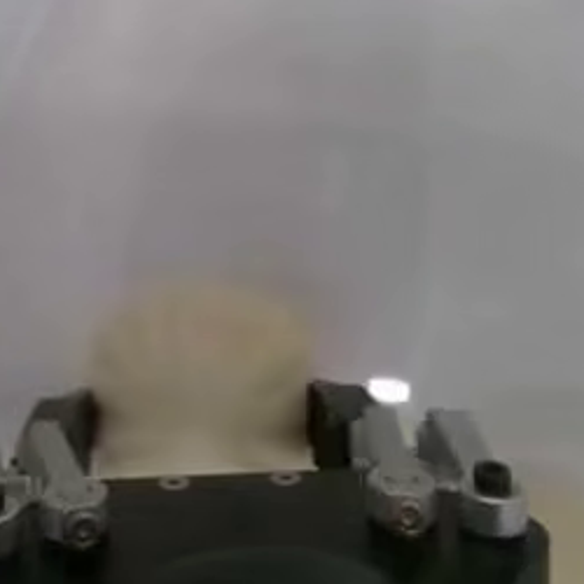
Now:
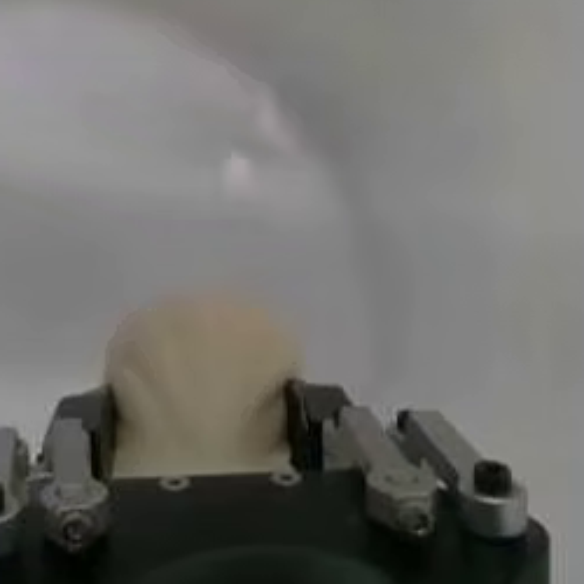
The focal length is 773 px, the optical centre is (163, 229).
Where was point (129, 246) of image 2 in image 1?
out of view
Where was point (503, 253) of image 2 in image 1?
out of view
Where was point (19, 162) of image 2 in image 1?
[421, 5]
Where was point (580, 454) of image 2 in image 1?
out of view
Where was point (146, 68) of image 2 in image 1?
out of view
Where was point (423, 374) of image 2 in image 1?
out of view
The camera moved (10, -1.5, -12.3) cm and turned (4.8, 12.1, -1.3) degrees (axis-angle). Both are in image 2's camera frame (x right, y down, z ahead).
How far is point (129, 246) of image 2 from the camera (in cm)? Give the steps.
Same point in image 1: out of view, so can't triangulate
Estimated depth ≈ 39.1 cm
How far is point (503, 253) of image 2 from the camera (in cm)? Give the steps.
Same point in image 1: out of view, so can't triangulate
Estimated depth ≈ 44.1 cm
